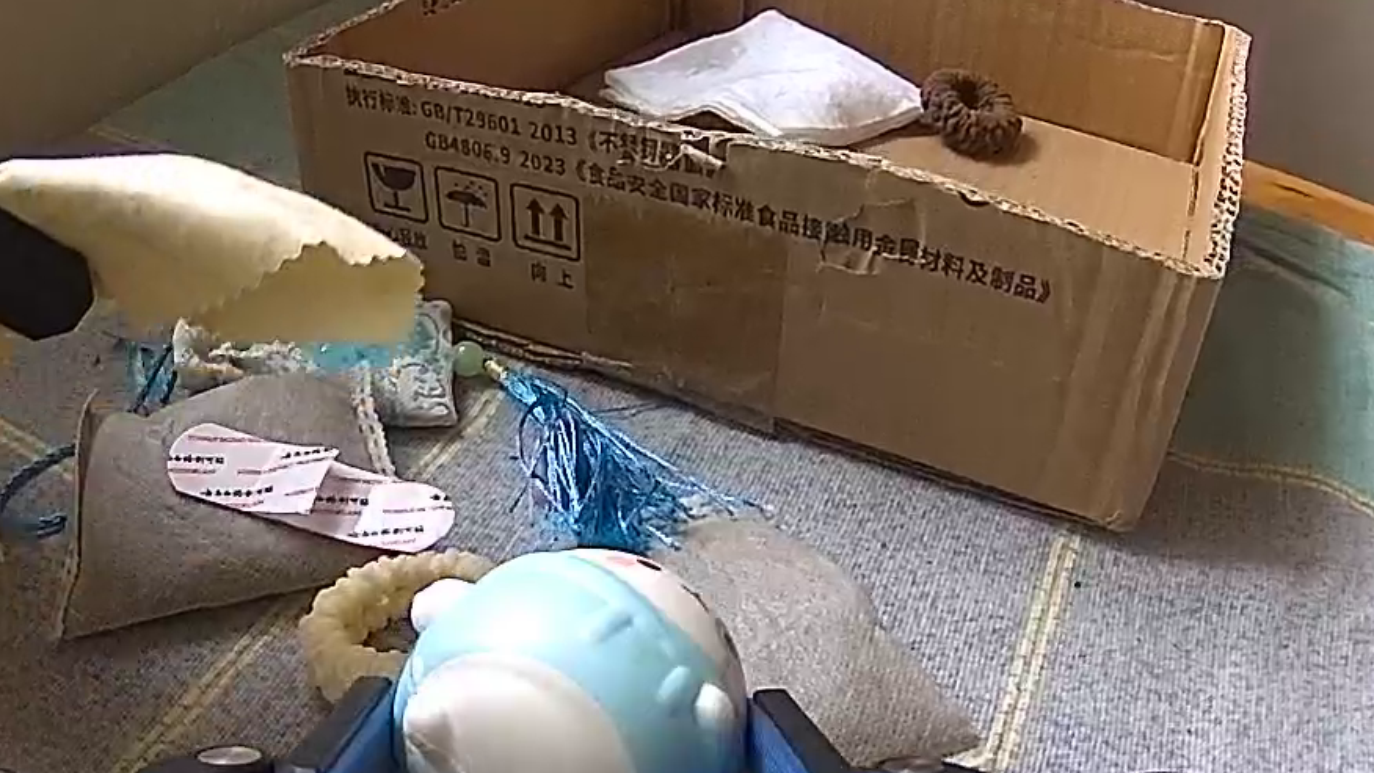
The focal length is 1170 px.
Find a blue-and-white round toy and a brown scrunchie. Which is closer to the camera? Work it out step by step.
Blue-and-white round toy: at (567, 690), depth: about 12.5 cm
Brown scrunchie: at (968, 110), depth: about 39.9 cm
Comparison: 12.5 < 39.9
Closer: blue-and-white round toy
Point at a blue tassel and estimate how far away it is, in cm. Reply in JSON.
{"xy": [601, 485], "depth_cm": 26.8}
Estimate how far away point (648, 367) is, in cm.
30.8
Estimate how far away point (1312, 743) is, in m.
0.216
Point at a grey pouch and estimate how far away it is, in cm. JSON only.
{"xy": [157, 549], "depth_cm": 24.7}
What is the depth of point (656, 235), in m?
0.283
